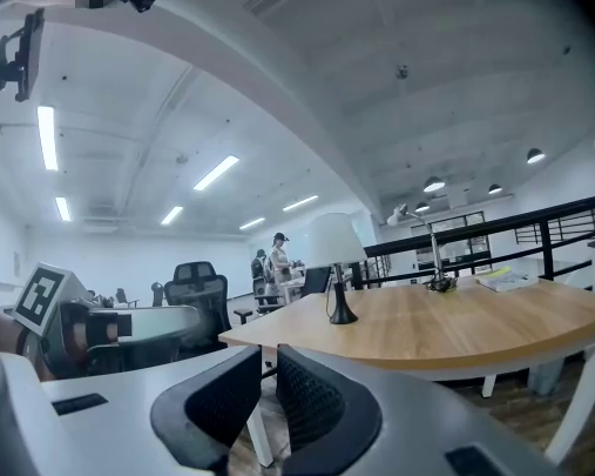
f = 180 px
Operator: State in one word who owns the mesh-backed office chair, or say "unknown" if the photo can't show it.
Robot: Unknown
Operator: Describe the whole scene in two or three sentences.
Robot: This is a wide-angle view of a bright office-like room with white walls and long ceiling lights. A wooden-topped table holds a lamp with a pale shade and another lamp with a jointed arm, with a black railing behind it. Black office chairs stand to the left, and people in dark caps are in the background, while dark gripper fingers show at the bottom.
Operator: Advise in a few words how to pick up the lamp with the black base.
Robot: Grip its black stem, keeping it upright.
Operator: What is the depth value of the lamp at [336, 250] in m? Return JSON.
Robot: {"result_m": 0.55}
